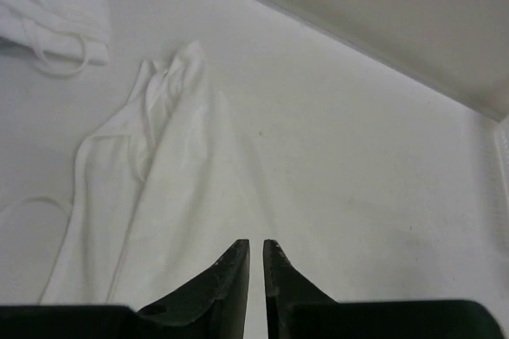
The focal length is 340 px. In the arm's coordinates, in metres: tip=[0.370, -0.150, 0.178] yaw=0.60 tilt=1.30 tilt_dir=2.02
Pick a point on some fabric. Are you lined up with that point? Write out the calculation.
Fabric: pixel (68, 28)
Where the gripper would land if it went straight down: (169, 293)
Gap right in the image ≈ -0.117 m
Gap up in the image ≈ 0.216 m
Image right, in the arm's axes = (cos(yaw), sin(yaw)) = (cos(0.60), sin(0.60)) = (0.825, 0.565)
Image up, in the arm's axes = (-sin(yaw), cos(yaw)) = (-0.565, 0.825)
Move = gap right * image right + gap up * image up = -0.117 * (0.825, 0.565) + 0.216 * (-0.565, 0.825) = (-0.219, 0.112) m
New position = tip + move = (0.370, -0.150) + (-0.219, 0.112) = (0.151, -0.038) m
Distance to move = sqrt((-0.219)^2 + 0.112^2) = 0.246 m
Lined up (within 0.02 m)? 0.246 >= 0.02, so no
